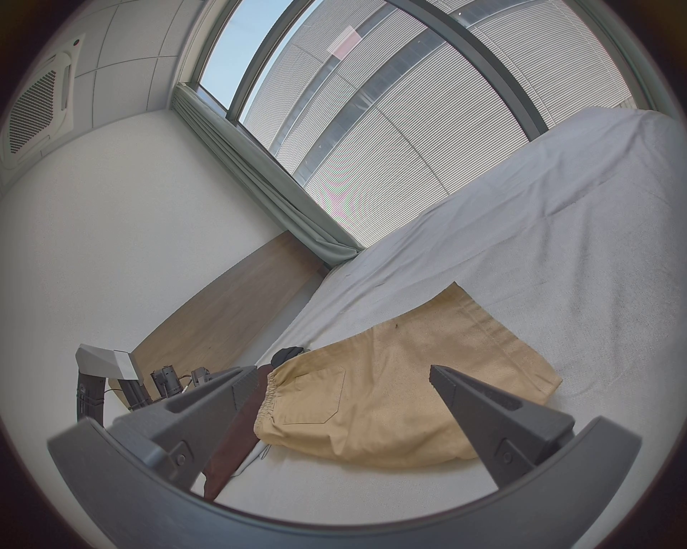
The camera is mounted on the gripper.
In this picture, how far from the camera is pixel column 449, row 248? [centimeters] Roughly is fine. 44 centimeters from the camera.
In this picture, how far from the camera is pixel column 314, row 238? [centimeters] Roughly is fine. 128 centimeters from the camera.
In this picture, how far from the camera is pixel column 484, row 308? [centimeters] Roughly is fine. 23 centimeters from the camera.
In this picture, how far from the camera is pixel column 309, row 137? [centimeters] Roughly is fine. 108 centimeters from the camera.
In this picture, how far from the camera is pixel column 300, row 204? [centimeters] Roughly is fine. 121 centimeters from the camera.
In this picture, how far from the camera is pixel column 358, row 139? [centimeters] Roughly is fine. 97 centimeters from the camera.
